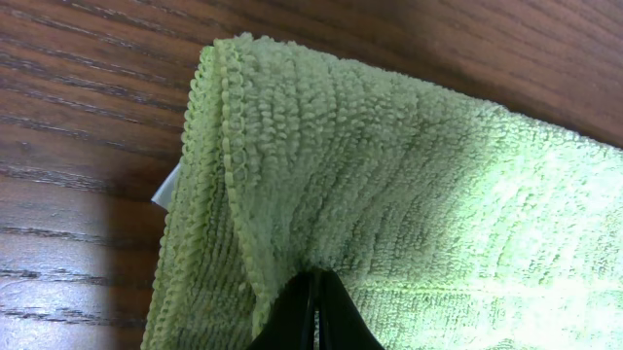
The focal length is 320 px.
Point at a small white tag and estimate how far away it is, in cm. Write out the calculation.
Location: (161, 198)
Edge pixels: (159, 204), (179, 164)
Size in pixels = sqrt((179 - 159)^2 + (204 - 164)^2) = 45 px
True size ≈ 1.1 cm
Depth = focal length * true size / size in pixels = 320 * 1.1 / 45 = 7.8 cm
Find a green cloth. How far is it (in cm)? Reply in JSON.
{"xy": [364, 174], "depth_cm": 8.8}
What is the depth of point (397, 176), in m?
0.09
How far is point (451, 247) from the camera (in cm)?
10.6
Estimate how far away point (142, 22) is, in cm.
7.4
